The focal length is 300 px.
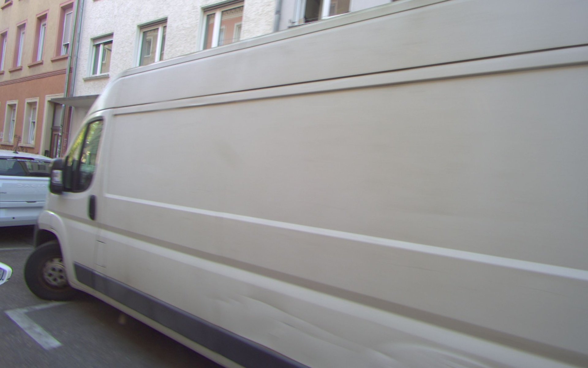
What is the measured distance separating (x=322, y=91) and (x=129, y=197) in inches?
73.8

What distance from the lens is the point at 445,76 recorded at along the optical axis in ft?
4.15

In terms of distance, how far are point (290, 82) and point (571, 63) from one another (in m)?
1.12

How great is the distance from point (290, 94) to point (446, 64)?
737 millimetres

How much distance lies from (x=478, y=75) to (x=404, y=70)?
0.24m

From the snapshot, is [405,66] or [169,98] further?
[169,98]

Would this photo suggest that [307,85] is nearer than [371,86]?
No

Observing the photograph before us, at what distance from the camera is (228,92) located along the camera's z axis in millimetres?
1932

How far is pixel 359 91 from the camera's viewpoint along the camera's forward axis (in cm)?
126

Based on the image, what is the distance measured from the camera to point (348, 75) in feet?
4.07

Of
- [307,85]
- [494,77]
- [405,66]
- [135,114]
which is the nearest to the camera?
[405,66]

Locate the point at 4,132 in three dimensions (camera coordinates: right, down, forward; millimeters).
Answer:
(-13633, -2700, 14179)

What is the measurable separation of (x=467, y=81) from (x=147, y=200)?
2.17 meters

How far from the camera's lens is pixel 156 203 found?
7.27 ft

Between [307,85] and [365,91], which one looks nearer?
[365,91]

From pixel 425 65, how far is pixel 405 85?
9 cm

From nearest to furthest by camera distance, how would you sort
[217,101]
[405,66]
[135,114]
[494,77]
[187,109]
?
[405,66], [494,77], [217,101], [187,109], [135,114]

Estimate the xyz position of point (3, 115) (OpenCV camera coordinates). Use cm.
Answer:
(-1384, -349, 1432)

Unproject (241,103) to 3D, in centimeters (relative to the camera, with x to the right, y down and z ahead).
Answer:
(-32, -51, 182)

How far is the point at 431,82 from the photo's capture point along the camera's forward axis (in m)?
1.30

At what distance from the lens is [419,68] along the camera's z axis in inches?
43.5

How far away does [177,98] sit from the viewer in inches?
86.2

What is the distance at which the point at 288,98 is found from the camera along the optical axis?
5.01 feet
